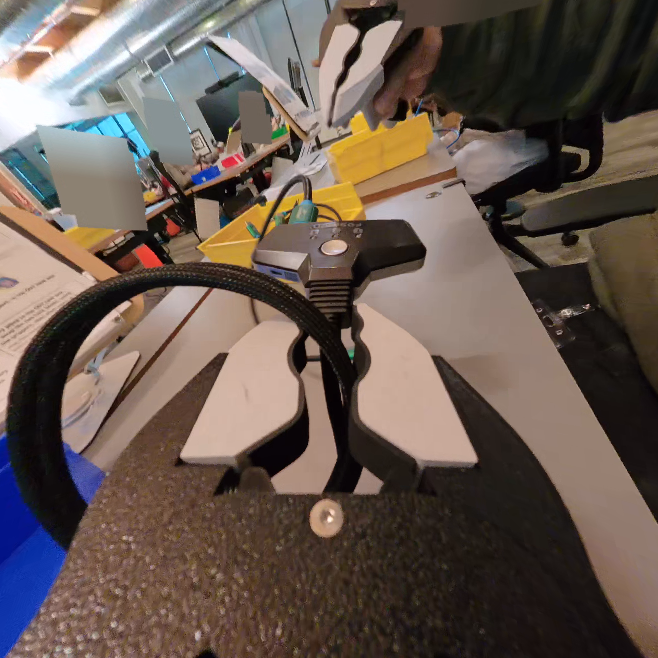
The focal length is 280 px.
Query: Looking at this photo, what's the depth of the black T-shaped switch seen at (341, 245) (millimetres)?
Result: 153 mm
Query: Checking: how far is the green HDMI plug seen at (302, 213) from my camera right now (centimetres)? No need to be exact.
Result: 19 cm
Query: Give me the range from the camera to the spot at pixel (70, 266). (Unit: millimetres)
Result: 422 mm
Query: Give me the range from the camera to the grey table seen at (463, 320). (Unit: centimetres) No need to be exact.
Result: 32 cm
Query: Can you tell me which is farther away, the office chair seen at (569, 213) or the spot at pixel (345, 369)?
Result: The office chair seen at (569, 213)
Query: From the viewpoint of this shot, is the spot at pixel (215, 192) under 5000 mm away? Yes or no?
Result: Yes
